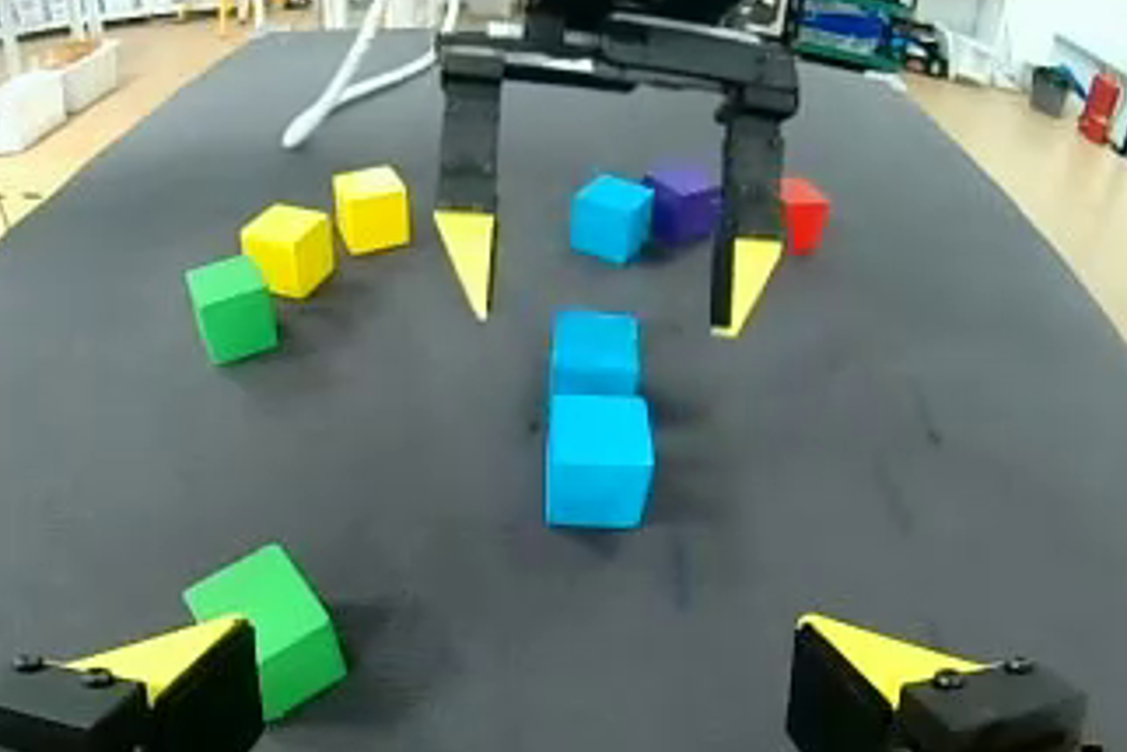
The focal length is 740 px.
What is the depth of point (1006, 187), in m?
2.520
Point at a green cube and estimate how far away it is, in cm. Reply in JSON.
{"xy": [299, 655], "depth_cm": 16.4}
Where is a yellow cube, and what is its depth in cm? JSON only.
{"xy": [292, 239], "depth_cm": 30.3}
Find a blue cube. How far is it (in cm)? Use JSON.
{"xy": [603, 431], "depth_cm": 22.4}
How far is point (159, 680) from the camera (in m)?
0.074
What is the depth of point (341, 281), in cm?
33.1
